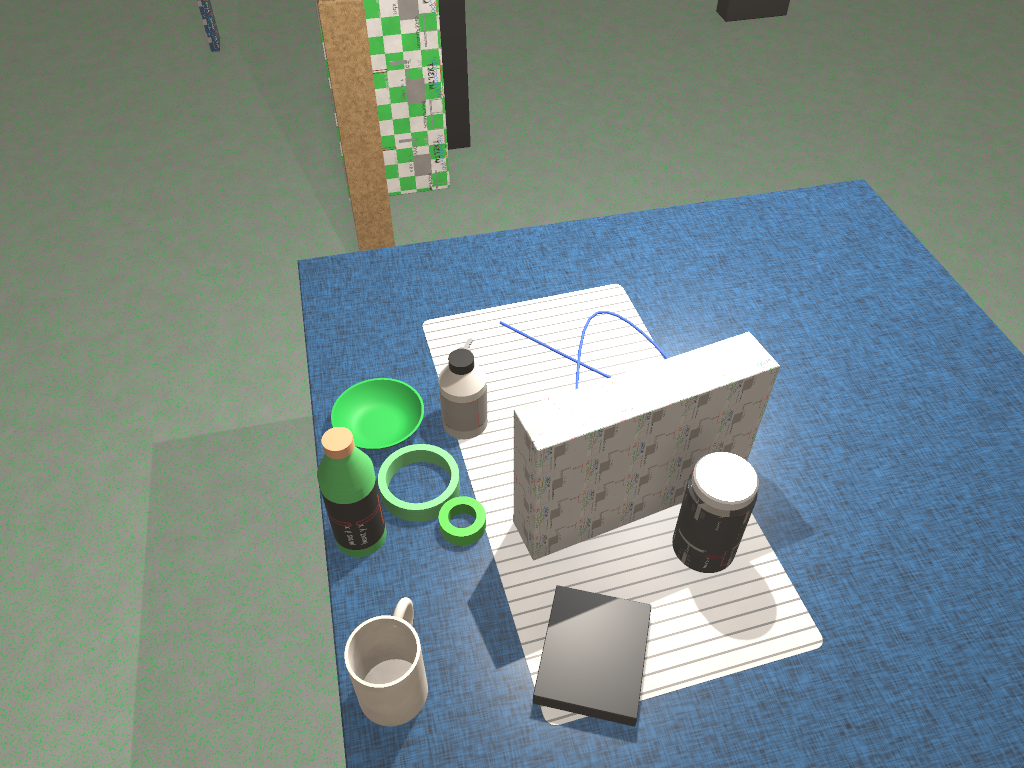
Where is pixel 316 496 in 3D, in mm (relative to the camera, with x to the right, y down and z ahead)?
(-476, 274, 2020)

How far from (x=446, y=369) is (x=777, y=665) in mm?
477

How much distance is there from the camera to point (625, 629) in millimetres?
835

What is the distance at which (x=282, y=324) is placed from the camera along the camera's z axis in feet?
7.961

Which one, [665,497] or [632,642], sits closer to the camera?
[632,642]

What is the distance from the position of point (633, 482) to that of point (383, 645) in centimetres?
30.4

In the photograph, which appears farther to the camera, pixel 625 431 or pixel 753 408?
pixel 753 408

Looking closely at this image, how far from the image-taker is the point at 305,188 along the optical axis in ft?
9.470

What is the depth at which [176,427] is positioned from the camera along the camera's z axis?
216.5 cm

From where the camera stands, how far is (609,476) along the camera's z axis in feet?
2.791

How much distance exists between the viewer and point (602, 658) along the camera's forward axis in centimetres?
81.5

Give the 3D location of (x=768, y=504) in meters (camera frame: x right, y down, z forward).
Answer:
(0.298, 0.140, 0.962)

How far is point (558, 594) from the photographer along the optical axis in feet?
2.825

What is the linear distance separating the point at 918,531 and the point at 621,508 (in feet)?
1.123

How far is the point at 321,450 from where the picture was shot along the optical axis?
1.014 meters

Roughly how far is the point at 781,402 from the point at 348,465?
57.0 cm

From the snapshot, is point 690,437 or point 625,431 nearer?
point 625,431
